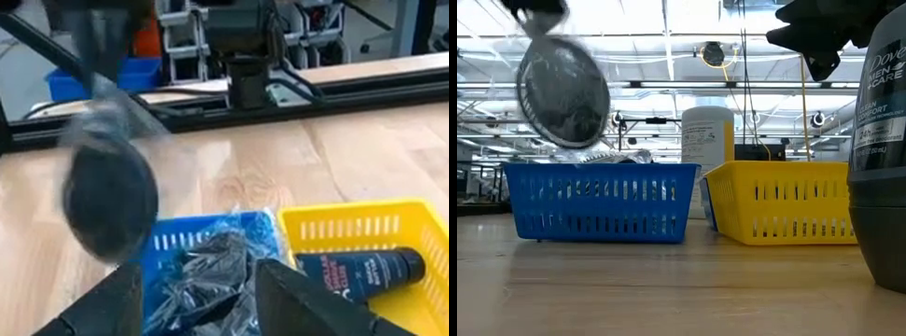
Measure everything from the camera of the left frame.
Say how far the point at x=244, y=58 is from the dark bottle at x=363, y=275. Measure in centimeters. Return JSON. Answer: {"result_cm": 36.4}
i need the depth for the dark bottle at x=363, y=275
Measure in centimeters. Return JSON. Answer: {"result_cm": 33.9}
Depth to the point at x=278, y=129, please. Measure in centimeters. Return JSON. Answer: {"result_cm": 62.9}
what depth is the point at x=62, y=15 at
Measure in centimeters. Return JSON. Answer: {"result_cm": 27.6}
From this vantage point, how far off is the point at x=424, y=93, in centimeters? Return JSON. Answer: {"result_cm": 65.6}
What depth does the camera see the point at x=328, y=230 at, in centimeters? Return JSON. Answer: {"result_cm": 38.0}
